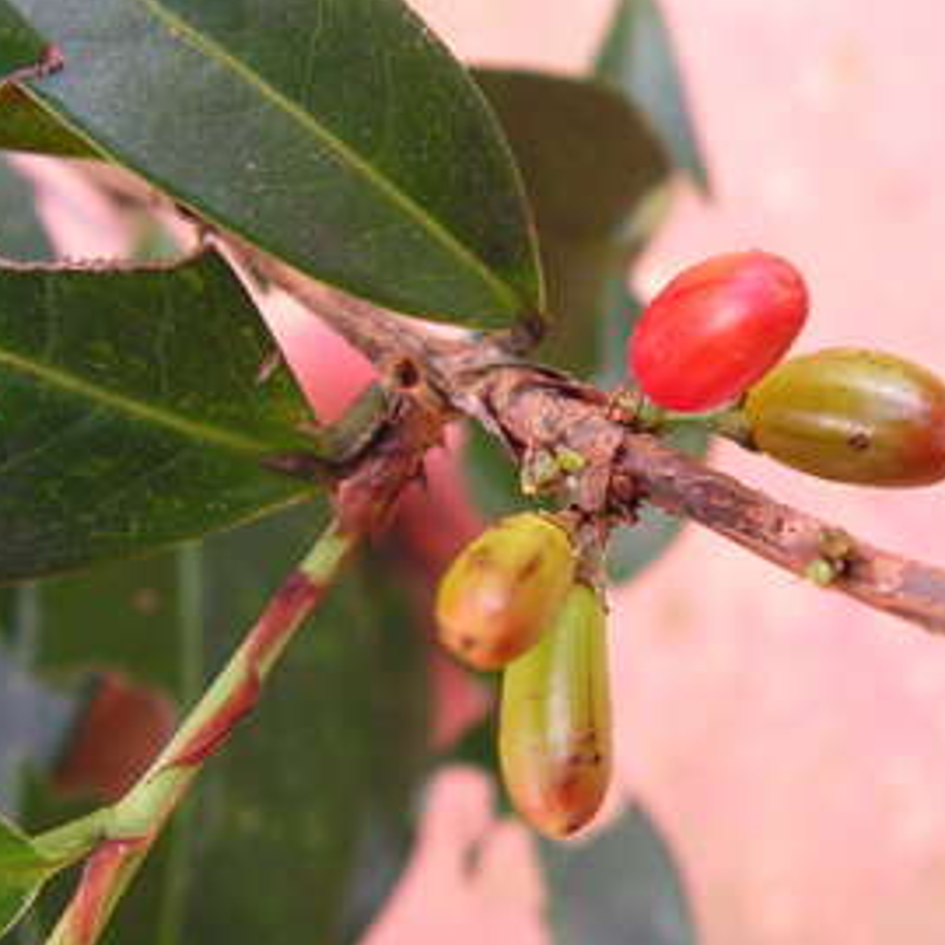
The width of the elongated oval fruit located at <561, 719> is 0.6 centimetres.
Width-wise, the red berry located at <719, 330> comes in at 0.8 centimetres.
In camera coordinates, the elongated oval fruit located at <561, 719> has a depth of 13.7 centimetres.
